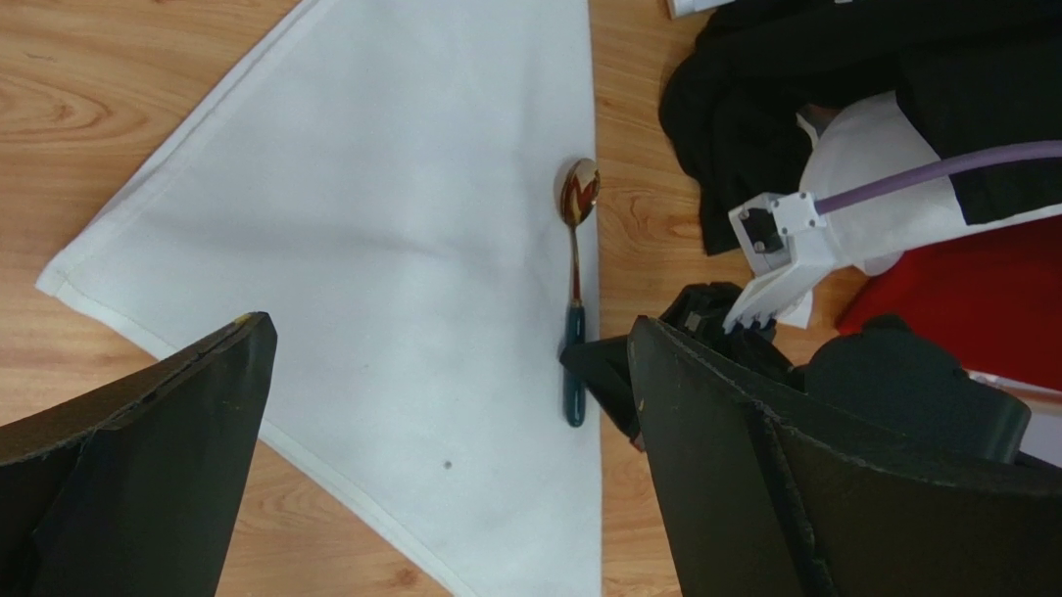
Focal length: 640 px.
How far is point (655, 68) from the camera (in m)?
0.494
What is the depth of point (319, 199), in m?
0.367
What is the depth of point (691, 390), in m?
0.110
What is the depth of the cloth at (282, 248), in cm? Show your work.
Real size ≈ 30.6 cm
Edges: (59, 253), (568, 243)
Apparent size = √((568 - 59)² + (253 - 243)²) = 509 px
Distance from the camera = focal length · real size / apparent size = 640 · 30.6 / 509 = 38.5 cm
